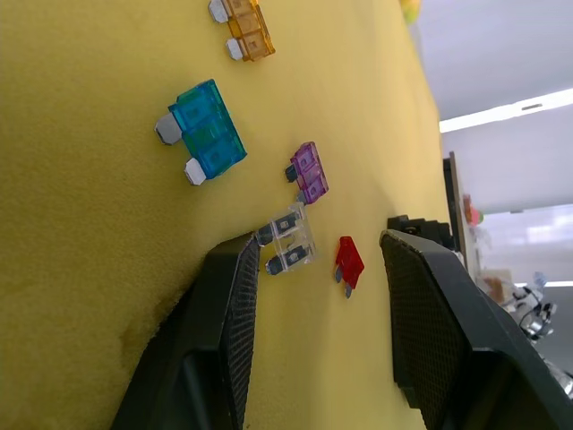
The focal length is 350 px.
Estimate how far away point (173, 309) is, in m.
0.068
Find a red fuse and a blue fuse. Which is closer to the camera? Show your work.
Red fuse: pixel (349, 262), depth: about 14.7 cm
Blue fuse: pixel (198, 120), depth: about 7.8 cm
Comparison: 7.8 < 14.7
Closer: blue fuse
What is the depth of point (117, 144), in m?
0.065
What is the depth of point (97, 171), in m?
0.061
